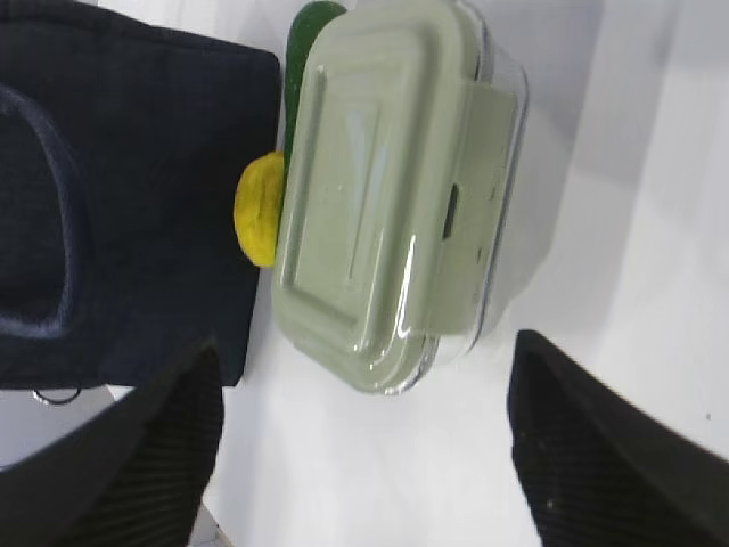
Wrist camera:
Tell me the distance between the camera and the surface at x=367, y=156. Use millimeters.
approx. 208 millimetres
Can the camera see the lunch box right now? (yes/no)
yes
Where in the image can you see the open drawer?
This photo doesn't show any open drawer.
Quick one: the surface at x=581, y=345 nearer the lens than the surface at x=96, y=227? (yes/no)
yes
